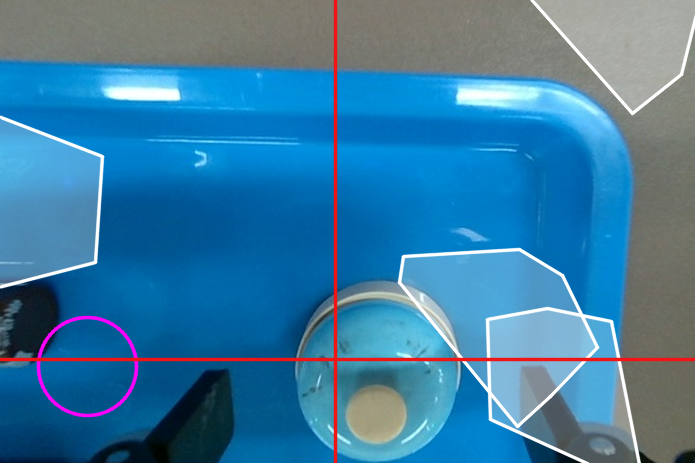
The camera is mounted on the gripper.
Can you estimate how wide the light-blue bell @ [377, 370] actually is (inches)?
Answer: 2.4
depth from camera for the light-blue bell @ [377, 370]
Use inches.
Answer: 6.5
